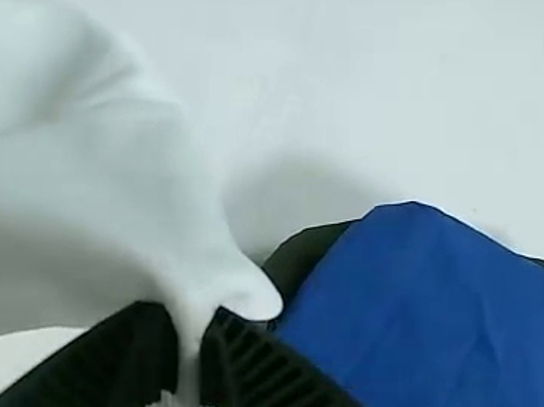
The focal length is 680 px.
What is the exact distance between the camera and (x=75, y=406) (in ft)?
0.318

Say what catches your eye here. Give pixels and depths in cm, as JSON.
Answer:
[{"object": "dark cloth", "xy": [304, 254], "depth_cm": 24.4}, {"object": "blue shirt", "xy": [462, 386], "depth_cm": 23.9}]

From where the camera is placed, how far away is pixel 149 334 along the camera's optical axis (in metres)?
0.117

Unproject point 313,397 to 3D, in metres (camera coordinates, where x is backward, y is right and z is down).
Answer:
(-0.103, 0.006, 0.029)

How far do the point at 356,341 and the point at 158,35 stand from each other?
0.476 feet

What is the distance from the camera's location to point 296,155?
0.292 m

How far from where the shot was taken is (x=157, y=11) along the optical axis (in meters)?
0.277

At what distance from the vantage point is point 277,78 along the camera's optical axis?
0.966 feet

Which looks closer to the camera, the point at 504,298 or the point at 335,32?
the point at 504,298

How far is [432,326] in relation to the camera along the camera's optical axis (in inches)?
9.44

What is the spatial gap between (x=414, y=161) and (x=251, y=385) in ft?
0.740

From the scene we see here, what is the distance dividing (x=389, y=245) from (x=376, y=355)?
0.038m

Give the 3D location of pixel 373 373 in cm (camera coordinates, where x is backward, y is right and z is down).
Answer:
(-22.9, 3.4, 5.7)

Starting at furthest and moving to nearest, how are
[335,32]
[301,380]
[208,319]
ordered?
1. [335,32]
2. [208,319]
3. [301,380]

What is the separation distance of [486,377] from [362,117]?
0.407ft

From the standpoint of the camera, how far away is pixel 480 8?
349mm

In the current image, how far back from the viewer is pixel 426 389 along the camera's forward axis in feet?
0.770

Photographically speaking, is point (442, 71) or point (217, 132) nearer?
point (217, 132)
